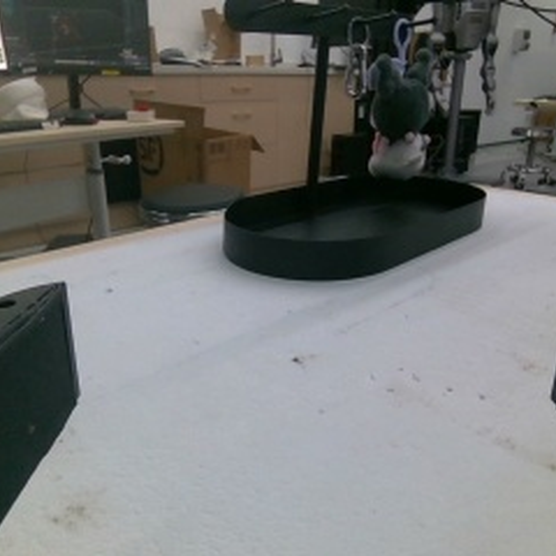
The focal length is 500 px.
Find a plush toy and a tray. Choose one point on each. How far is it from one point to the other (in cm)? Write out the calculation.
Plush toy: at (401, 100), depth ≈ 49.7 cm
Tray: at (309, 225), depth ≈ 49.0 cm
Difference in the image plane ≈ 15.6 cm
Depth difference = 49.7 - 49.0 = 0.7 cm
Straight-line distance = √(difference in the image plane² + depth difference²) = √(15.6² + 0.7²) = 15.6 cm
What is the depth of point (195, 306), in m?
0.324
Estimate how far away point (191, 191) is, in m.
1.551
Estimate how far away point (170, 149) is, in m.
2.321
